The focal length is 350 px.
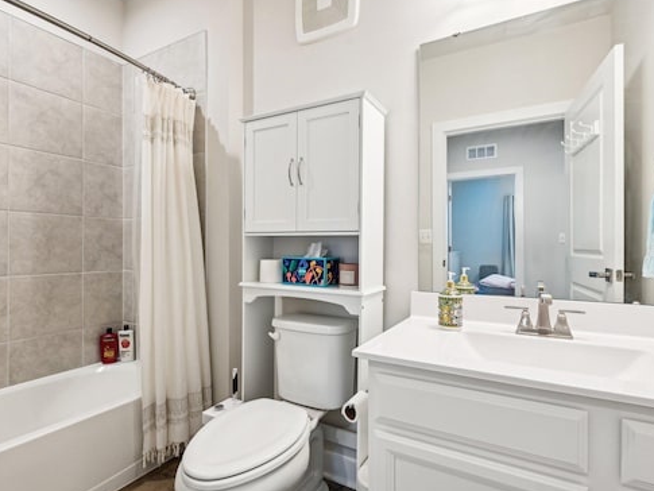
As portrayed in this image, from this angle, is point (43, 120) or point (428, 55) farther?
point (43, 120)

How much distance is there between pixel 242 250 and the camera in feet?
6.39

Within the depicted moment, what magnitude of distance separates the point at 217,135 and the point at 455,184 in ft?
4.47

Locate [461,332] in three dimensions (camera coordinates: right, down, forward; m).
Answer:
(0.48, 0.31, 1.24)

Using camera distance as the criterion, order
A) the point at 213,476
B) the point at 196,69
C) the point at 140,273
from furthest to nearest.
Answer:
1. the point at 196,69
2. the point at 140,273
3. the point at 213,476

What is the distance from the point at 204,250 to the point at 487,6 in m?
1.82

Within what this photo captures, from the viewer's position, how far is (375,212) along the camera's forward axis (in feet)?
5.04

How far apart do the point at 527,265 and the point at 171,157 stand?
1.77 meters

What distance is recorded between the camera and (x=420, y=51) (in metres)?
1.53

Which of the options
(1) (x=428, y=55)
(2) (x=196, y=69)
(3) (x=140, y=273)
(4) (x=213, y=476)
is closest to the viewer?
(4) (x=213, y=476)

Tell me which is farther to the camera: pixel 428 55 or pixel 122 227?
pixel 122 227

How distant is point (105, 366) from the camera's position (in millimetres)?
2188

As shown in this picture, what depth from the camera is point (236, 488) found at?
109 cm

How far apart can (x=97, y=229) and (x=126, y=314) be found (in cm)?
58

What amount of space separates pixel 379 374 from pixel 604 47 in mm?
1342

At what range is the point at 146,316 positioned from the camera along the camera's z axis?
1807 mm

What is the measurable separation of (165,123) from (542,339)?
6.43ft

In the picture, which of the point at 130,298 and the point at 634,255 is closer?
the point at 634,255

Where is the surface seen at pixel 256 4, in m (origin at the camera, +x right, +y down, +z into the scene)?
(-0.39, -1.37, 2.04)

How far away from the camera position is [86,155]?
222 centimetres

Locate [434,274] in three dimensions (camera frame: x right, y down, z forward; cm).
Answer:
(46, 12, 149)

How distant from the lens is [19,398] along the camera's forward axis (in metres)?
1.87

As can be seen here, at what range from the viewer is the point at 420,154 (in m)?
1.54
